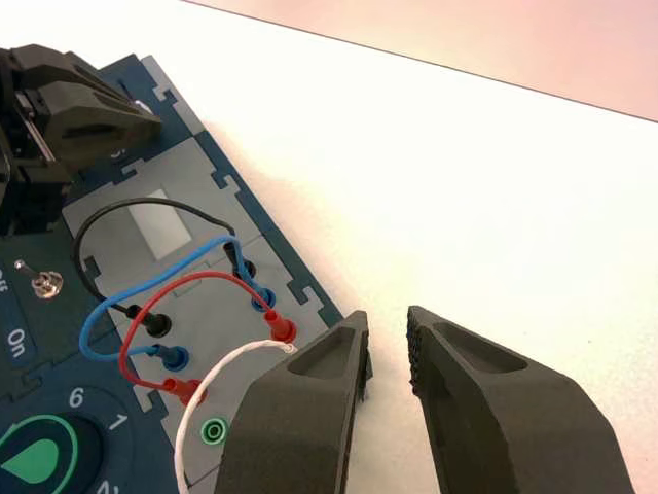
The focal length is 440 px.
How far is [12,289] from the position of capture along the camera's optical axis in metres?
0.278

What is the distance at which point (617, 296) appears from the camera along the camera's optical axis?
306 millimetres

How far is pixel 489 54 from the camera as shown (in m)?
0.400

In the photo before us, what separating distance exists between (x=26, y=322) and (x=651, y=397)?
1.302 ft

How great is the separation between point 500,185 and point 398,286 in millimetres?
126

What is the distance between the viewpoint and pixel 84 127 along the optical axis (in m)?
0.262

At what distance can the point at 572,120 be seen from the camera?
37.9 cm

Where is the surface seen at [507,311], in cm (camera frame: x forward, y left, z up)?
(31.4, -13.2, -4.8)

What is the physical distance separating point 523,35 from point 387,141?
0.503ft

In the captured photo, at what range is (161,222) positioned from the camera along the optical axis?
0.915 feet

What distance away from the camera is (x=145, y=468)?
0.224 meters

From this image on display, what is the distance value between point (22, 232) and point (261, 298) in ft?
0.382

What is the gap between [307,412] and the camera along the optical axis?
0.073 m

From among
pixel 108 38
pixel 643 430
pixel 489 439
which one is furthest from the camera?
pixel 108 38

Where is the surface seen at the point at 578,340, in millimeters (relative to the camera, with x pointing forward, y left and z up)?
(297, -178, -66)

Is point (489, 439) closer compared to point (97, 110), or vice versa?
point (489, 439)

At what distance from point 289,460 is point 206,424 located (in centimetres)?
17.6

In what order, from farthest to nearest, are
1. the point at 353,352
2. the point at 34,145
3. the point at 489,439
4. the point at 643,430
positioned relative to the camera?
the point at 643,430 > the point at 34,145 > the point at 353,352 > the point at 489,439

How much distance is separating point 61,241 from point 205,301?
0.364 ft

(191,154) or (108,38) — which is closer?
(191,154)

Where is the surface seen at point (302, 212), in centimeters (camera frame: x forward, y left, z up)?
(37.3, 2.1, 2.9)

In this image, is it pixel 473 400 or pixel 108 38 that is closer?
pixel 473 400

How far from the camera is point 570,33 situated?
36.0 centimetres
